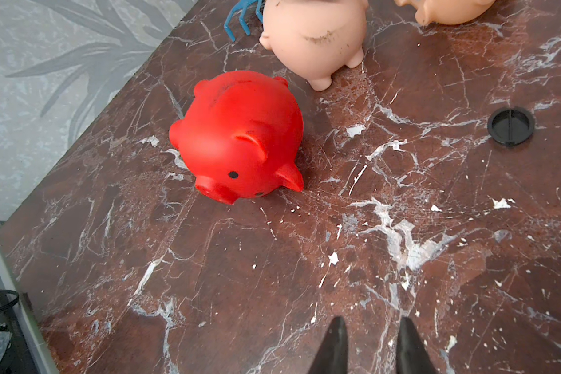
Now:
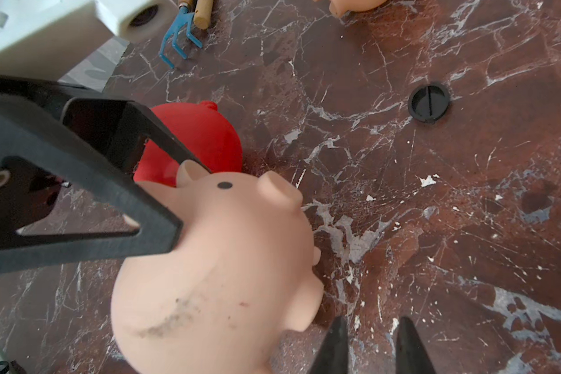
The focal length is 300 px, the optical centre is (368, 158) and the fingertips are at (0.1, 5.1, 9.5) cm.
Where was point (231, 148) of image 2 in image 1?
[295, 125]
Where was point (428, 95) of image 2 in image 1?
[509, 119]
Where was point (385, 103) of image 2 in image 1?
[461, 118]
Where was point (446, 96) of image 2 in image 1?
[530, 123]
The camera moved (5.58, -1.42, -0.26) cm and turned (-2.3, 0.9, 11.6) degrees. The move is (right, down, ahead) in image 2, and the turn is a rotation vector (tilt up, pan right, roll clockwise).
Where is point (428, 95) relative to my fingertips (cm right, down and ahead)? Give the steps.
Match in image 1: (509, 119)
Lens distortion: small
Corrected for the turn = (509, 119) rotated by (2.3, -0.9, -11.6) degrees = (492, 80)
Disparity in x = 492 - 428 = 64 px
Pixels from centre = 492 - 368 = 124 px
Depth = (focal length × move right - pixels from centre × move ahead) / disparity = (300 × 5.58 - 124 × (-0.26)) / 64 = (1674 - (-32.24)) / 64 = 1706.24 / 64 = 26.7 cm
Right of the camera ≈ 5.4 cm
Down from the camera ≈ -5.2 cm
From the fingertips = (right, down, depth) - fingertips = (5.4, -5.2, 26.7) - (0.1, 5.1, 9.5) = (5.3, -10.3, 17.2) cm
Would the fingertips close on that exact spot? no
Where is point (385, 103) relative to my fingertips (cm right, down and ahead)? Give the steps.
Match in image 1: (461, 118)
Lens distortion: small
Corrected for the turn = (461, 118) rotated by (2.3, -0.9, -11.6) degrees = (445, 88)
Disparity in x = 445 - 385 = 60 px
Pixels from centre = 445 - 368 = 77 px
Depth = (focal length × move right - pixels from centre × move ahead) / disparity = (300 × 5.58 - 77 × (-0.26)) / 60 = (1674 - (-20.02)) / 60 = 1694.02 / 60 = 28.2 cm
Right of the camera ≈ 1.6 cm
Down from the camera ≈ -4.9 cm
From the fingertips = (right, down, depth) - fingertips = (1.6, -4.9, 28.2) - (0.1, 5.1, 9.5) = (1.5, -10.0, 18.7) cm
Would the fingertips close on that exact spot? no
